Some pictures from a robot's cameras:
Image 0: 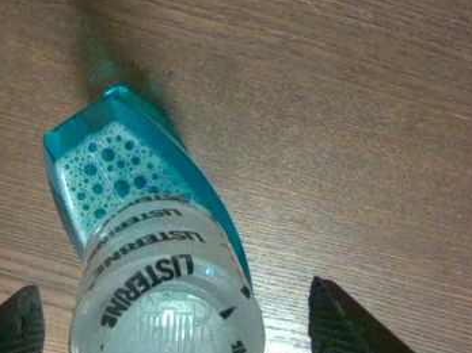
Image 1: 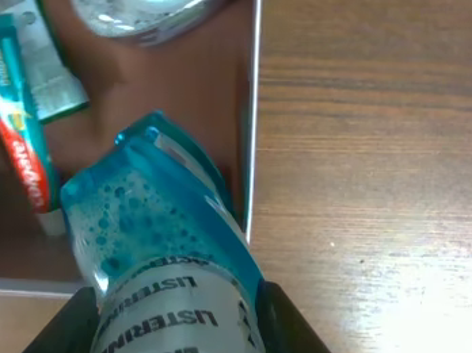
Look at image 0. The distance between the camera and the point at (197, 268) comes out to 2.6 inches.
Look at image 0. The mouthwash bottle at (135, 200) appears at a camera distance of 3.5 inches.
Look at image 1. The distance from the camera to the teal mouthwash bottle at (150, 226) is 4.0 inches.
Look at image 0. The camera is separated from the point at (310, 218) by 10.4 inches.
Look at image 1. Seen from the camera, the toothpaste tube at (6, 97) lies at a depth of 8.9 inches.
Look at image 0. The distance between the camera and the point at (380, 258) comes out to 11.1 inches.
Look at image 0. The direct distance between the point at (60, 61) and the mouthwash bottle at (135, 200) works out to 6.2 inches.
